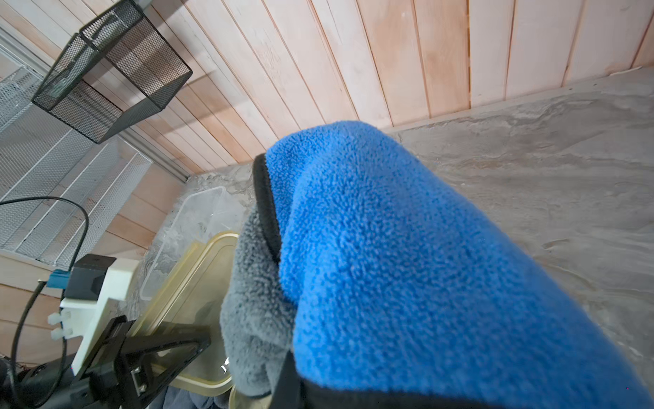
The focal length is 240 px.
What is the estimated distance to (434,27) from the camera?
36.6 centimetres

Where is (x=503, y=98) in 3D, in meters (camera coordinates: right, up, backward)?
(0.301, 0.170, -0.418)

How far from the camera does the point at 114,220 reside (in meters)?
0.69

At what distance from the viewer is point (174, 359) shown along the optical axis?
24.5 cm

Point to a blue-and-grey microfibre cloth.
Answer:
(378, 269)

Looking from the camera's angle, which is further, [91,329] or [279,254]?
[91,329]

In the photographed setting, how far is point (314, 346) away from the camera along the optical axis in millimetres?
63

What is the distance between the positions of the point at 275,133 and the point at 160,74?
26.8 cm

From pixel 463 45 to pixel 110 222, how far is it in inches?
37.69

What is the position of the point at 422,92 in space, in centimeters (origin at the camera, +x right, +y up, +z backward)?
(17.7, 19.3, -44.7)

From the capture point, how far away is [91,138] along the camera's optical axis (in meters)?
0.56

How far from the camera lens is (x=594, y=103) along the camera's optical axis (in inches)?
13.11

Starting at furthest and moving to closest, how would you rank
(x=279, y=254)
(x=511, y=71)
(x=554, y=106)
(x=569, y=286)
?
(x=511, y=71) > (x=554, y=106) > (x=569, y=286) > (x=279, y=254)

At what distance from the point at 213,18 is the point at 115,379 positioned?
517 millimetres

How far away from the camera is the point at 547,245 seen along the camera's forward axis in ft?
0.92

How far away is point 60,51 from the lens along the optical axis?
528 millimetres

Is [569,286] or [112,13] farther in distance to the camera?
[112,13]

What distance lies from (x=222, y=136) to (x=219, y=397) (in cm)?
58.4
